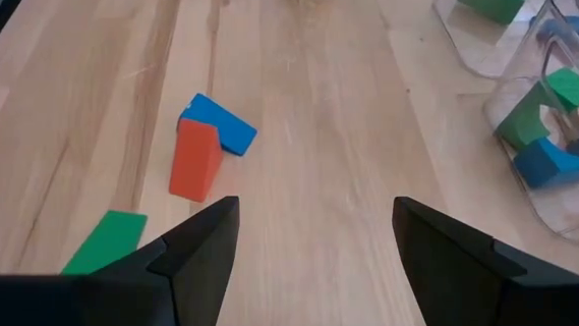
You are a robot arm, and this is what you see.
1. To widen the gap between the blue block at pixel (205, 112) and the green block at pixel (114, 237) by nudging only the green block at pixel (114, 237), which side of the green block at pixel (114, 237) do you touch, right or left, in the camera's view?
right
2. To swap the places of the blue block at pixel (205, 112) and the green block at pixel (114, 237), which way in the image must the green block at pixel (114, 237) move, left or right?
right
